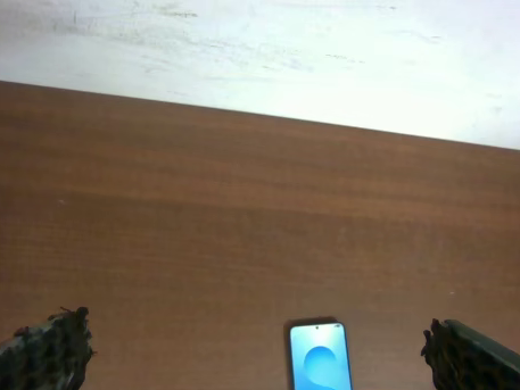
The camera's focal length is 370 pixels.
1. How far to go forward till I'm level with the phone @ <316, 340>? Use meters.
0.277 m.
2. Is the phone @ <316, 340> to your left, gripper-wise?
No.
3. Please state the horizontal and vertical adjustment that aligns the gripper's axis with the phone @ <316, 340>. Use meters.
0.065 m right, 0.291 m down.
